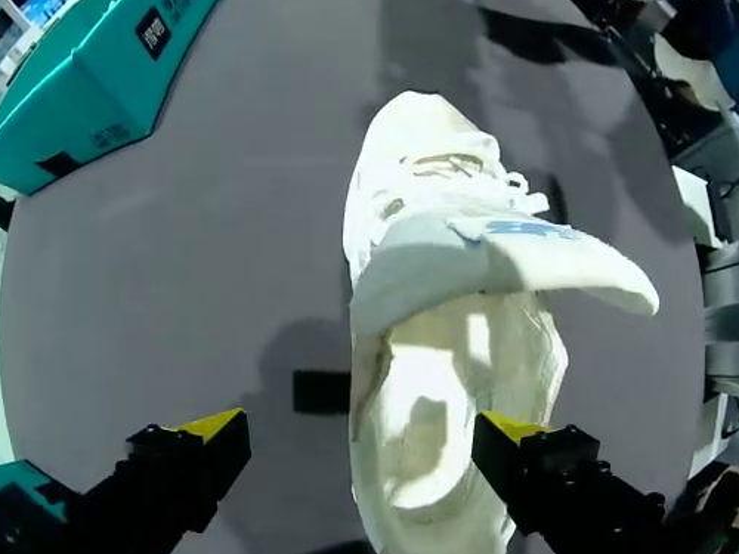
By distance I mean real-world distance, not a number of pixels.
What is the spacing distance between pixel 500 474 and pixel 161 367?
9.49 inches

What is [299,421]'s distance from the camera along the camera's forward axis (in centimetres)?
19.4

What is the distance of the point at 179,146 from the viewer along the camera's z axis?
23.9 cm

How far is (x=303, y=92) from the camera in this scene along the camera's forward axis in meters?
0.25

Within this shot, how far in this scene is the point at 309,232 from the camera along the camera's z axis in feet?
0.72

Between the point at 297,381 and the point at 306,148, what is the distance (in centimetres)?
17.7

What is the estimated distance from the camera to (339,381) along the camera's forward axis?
0.20 meters

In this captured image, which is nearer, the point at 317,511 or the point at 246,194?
the point at 317,511

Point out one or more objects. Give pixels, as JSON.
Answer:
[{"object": "shoe", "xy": [444, 392]}]

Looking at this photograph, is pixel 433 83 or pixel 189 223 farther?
pixel 433 83

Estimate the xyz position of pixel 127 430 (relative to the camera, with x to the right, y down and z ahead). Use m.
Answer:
(-0.216, 0.129, 0.189)

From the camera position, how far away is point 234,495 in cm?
18.1

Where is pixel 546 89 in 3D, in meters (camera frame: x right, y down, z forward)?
(0.184, -0.205, 0.249)

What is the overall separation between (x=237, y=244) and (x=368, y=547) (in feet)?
0.83

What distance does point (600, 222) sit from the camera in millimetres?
219

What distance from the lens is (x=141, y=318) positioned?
208 millimetres

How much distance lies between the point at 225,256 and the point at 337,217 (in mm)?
89

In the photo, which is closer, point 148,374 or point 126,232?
point 148,374
